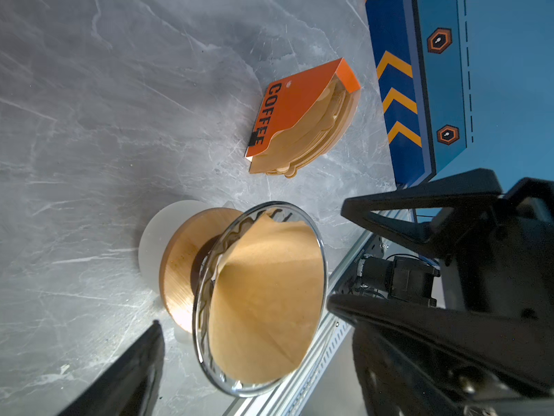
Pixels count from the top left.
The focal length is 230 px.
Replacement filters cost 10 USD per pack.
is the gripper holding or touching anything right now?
No, the jaws are open and don't appear to be holding anything.

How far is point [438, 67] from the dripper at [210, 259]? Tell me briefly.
Measured point to point, point [438, 67] and the dripper at [210, 259] are 66.5cm apart.

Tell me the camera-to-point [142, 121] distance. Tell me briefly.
Point [142, 121] has a depth from the camera of 22.9cm.

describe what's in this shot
A wrist camera view of a grey marbled surface with a paper cone filter sitting in a round-rimmed holder, an orange pack of brown paper filters nearby, and a black gripper at the edge.

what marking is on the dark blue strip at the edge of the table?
yellow-orange chevrons

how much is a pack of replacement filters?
10 USD

